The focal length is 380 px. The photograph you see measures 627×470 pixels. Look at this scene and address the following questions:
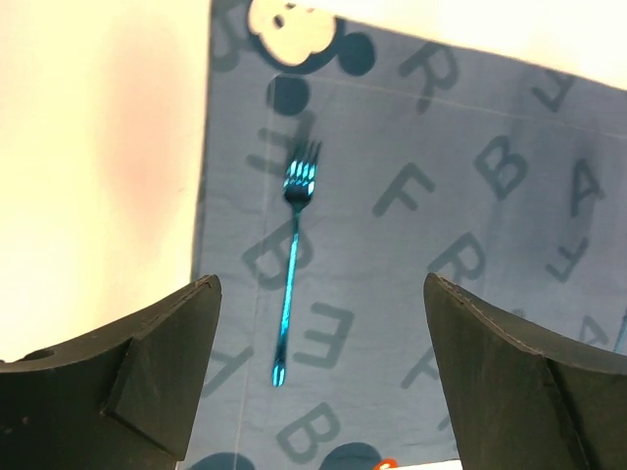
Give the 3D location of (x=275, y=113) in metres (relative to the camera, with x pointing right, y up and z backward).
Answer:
(-0.033, 0.096, -0.298)

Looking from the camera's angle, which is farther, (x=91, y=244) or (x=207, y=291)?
(x=91, y=244)

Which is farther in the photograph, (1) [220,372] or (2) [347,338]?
(2) [347,338]

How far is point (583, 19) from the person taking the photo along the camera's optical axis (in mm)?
367

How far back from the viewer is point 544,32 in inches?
14.04

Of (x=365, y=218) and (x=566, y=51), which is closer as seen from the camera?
(x=365, y=218)

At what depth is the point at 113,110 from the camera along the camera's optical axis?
0.27m

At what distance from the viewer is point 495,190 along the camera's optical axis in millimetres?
366

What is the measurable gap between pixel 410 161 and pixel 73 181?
0.871 feet

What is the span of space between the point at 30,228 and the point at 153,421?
24.3 cm

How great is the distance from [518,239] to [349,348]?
202mm

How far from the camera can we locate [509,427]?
81 millimetres

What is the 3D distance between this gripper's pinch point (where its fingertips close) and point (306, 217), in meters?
0.17

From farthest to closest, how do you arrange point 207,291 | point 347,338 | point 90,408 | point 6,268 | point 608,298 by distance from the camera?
point 608,298, point 347,338, point 6,268, point 207,291, point 90,408

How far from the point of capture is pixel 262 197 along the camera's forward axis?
1.004ft

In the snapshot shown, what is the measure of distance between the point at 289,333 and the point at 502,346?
263 mm

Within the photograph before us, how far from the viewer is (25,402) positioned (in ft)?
0.18

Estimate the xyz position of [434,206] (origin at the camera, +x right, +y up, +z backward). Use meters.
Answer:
(0.106, 0.027, -0.350)

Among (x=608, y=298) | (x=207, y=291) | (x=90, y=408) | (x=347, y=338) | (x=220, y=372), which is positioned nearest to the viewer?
(x=90, y=408)

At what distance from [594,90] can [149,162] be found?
42.6 centimetres

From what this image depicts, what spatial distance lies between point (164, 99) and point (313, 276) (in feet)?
0.59

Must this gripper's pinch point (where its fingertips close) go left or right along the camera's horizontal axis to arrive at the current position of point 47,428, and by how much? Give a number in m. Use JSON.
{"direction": "left", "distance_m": 0.044}

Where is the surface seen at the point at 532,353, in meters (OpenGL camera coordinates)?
(0.042, -0.023, -0.074)

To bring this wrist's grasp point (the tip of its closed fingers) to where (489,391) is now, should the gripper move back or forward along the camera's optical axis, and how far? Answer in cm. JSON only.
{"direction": "back", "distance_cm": 5.8}

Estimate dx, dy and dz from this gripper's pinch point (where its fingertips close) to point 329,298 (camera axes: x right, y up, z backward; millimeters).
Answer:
(9, -36, -188)

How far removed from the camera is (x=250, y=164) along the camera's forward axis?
300 millimetres

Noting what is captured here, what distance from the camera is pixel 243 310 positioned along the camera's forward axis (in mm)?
317
